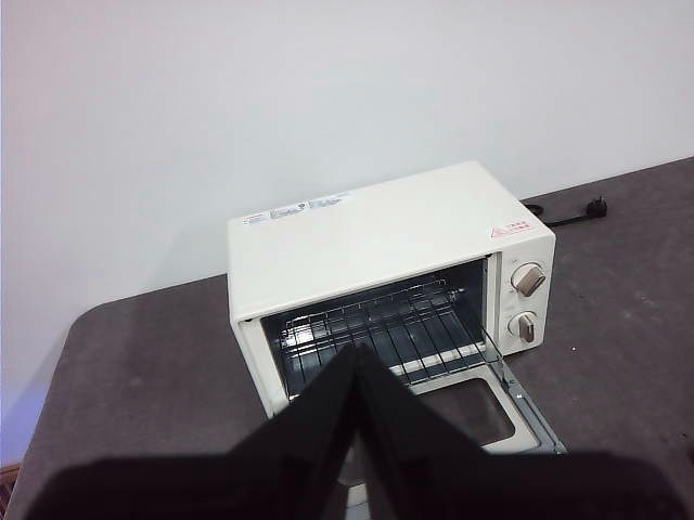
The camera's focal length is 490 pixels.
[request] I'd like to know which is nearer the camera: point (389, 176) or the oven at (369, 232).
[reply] oven at (369, 232)
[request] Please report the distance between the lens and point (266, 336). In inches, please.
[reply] 20.7
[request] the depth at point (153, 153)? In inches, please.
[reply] 30.4
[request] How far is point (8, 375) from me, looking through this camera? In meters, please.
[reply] 0.922
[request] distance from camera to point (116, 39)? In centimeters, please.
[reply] 67.4
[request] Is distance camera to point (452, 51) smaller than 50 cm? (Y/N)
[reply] N
